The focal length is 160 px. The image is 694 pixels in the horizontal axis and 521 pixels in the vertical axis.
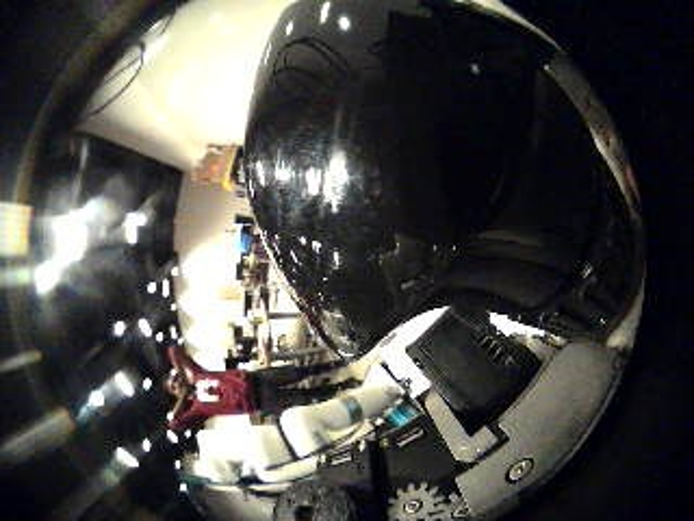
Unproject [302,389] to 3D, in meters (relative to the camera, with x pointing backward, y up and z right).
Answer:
(-1.240, -1.240, -0.386)

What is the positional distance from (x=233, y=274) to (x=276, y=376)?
3988 mm

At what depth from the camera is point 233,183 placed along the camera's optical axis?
1475 mm

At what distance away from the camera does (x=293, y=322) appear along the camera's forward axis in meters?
2.928

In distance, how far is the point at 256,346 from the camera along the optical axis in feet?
5.991

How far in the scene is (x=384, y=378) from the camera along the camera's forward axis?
438mm

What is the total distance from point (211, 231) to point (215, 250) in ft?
1.753

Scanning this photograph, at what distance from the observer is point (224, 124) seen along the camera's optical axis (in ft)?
3.031

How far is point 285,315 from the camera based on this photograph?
2398mm

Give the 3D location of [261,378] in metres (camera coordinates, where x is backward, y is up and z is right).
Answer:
(-0.988, -0.937, -0.632)

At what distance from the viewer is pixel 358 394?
0.391m

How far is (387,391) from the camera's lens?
41.2 centimetres

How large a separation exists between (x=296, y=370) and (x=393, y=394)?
114.5 cm

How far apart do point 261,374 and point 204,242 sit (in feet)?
13.437

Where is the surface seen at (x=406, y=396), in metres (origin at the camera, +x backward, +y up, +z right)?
(-0.377, -0.418, 0.187)

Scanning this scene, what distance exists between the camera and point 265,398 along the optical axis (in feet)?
2.856
